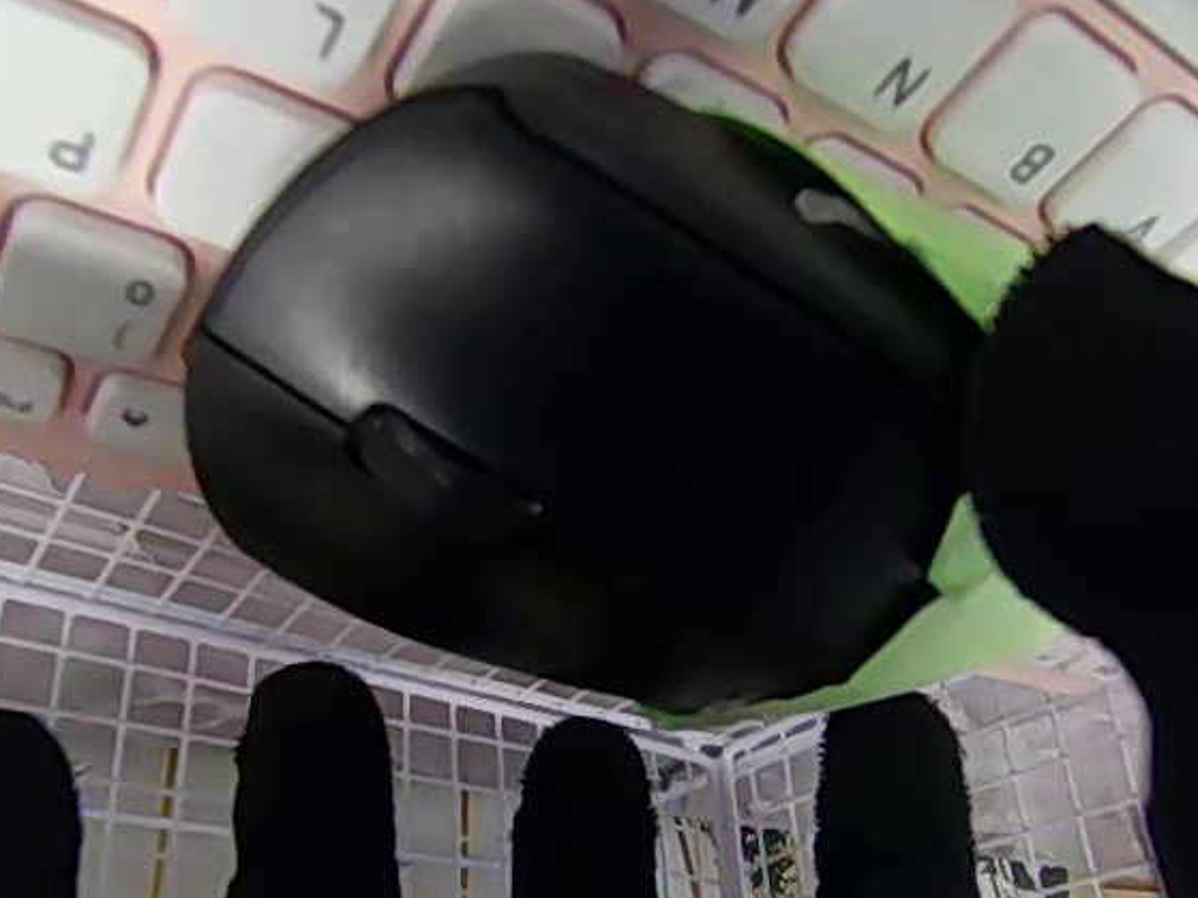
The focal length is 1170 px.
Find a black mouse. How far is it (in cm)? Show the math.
Pixel: (586, 361)
Edges: (239, 246), (943, 528)
Apparent span = sqrt((943 - 239)^2 + (528 - 246)^2) = 758 px
Physical span: about 6.6 cm
Depth = focal length * physical span / apparent span = 1170 * 6.6 / 758 = 10.2 cm
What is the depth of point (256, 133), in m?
0.10
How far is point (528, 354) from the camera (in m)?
0.10
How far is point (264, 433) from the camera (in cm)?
10.4
